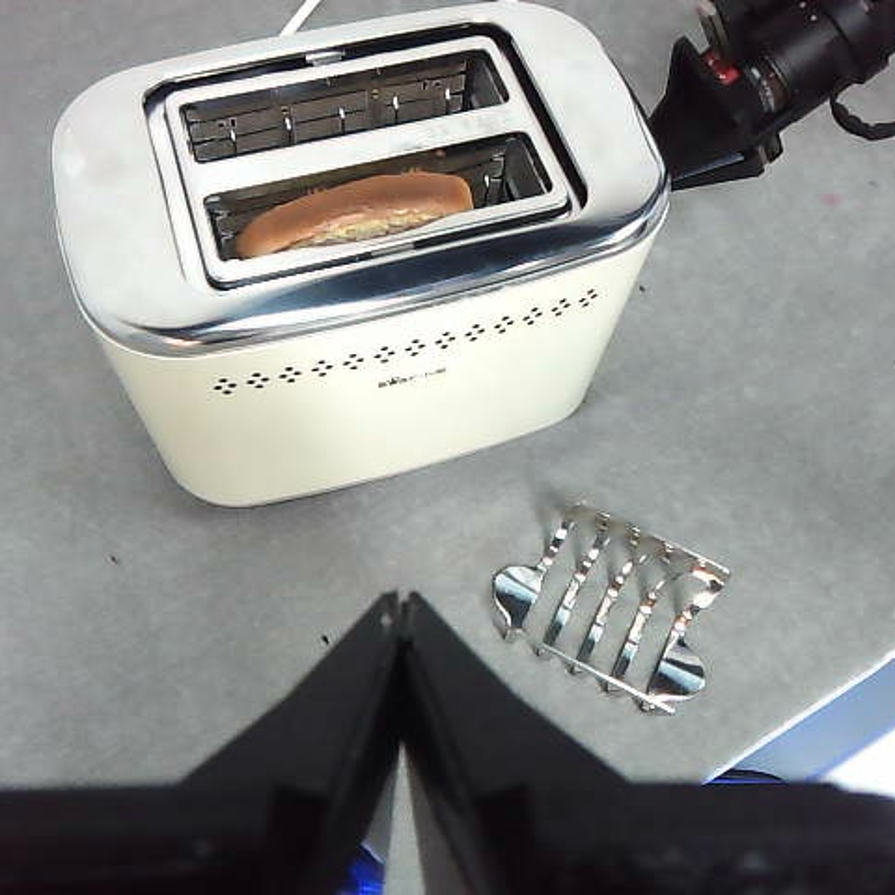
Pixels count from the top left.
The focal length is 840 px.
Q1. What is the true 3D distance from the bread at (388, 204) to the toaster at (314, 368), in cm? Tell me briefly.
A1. Around 7.1 cm.

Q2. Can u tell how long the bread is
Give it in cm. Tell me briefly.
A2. 9.4 cm.

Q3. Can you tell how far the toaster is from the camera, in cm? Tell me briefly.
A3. I'd say 34.1 cm.

